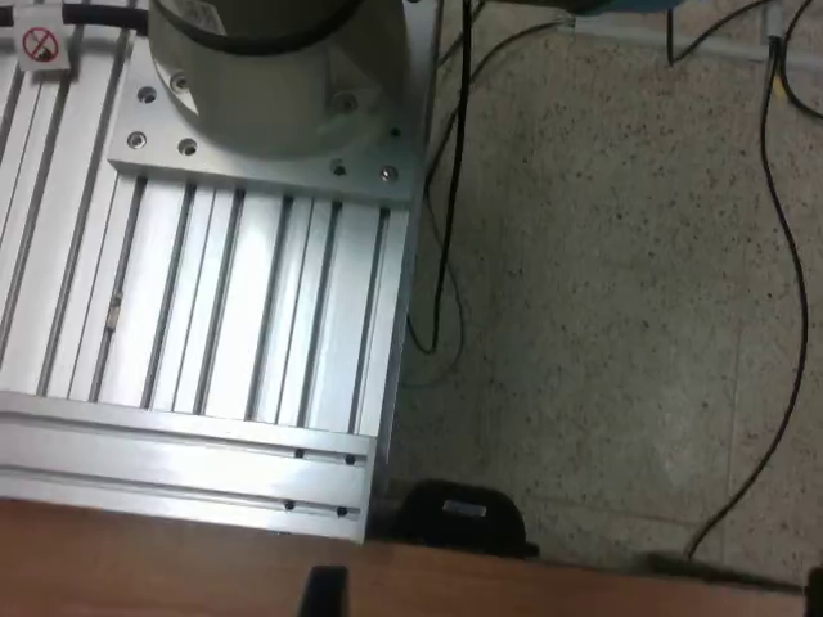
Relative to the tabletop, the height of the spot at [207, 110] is 3.3 inches.
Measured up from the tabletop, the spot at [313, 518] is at 2.3 inches.
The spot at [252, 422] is 2.3 inches above the tabletop.
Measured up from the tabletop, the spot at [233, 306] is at 1.8 inches.
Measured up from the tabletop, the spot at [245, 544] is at 0.0 inches.
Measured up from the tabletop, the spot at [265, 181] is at 2.2 inches.
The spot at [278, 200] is 1.6 inches above the tabletop.
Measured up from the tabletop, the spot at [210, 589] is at 0.0 inches.
